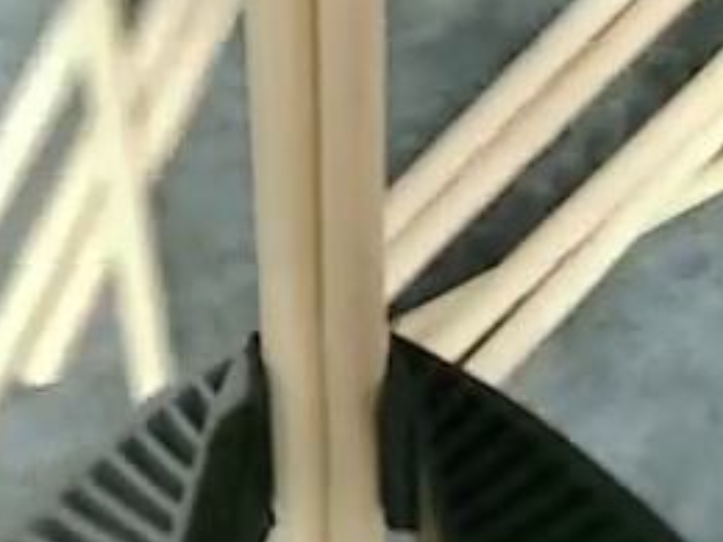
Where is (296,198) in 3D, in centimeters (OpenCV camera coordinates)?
(-0.6, -0.7, 11.6)

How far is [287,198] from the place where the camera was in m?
0.12

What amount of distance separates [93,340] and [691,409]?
0.312 ft

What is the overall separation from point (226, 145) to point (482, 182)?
1.54 inches

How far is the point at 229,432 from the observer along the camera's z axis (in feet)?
0.37

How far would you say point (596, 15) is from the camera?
0.591 feet

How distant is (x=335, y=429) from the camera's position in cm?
12.6

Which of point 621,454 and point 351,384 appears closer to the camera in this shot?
point 351,384

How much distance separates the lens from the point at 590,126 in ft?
0.62

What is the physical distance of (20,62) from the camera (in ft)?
0.61

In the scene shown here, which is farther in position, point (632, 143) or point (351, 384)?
point (632, 143)

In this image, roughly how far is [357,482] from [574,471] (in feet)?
0.09

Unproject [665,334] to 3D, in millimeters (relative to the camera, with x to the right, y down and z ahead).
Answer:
(47, 10, 197)

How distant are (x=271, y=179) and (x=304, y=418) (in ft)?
0.08

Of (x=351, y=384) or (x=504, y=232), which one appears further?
(x=504, y=232)

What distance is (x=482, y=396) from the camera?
11.7 centimetres

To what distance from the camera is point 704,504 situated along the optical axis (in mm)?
210

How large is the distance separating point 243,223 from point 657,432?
73mm

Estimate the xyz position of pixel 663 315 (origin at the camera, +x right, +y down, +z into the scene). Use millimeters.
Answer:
(46, 7, 195)

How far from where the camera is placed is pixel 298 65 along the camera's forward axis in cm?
11.2
